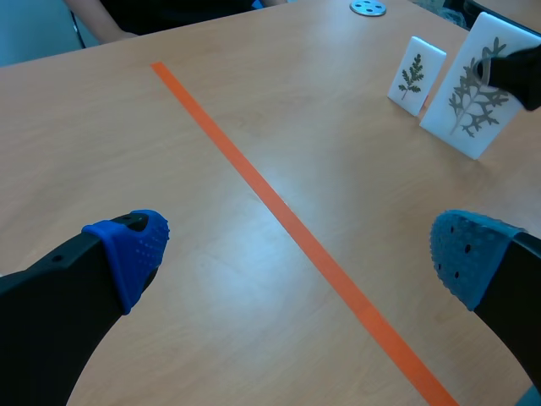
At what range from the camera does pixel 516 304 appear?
0.080 metres

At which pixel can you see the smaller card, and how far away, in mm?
(414,75), 454 mm

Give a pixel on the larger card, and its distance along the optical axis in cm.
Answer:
(473, 89), 39.1 cm

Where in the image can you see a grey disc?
(368, 8)

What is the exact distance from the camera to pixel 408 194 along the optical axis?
0.378m

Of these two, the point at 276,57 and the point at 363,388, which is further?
the point at 276,57

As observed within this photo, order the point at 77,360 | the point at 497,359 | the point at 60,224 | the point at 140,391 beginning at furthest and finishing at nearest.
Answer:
1. the point at 60,224
2. the point at 497,359
3. the point at 140,391
4. the point at 77,360

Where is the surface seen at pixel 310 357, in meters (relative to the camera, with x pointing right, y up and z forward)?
(0.030, -0.121, 0.271)

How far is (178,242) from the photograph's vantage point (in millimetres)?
325

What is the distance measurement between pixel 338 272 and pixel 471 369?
0.435 ft

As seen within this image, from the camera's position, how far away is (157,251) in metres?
0.104

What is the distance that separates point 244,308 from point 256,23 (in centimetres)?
50.5

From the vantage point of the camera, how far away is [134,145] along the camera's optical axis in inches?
15.58

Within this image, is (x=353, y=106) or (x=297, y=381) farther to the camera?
(x=353, y=106)

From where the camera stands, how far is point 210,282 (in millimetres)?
303

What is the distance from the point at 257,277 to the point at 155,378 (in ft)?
0.377

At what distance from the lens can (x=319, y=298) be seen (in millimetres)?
301

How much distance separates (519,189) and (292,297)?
31.6cm

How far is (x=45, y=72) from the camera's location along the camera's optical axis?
0.468 metres

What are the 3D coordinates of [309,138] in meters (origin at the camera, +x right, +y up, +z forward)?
(0.046, 0.090, 0.421)
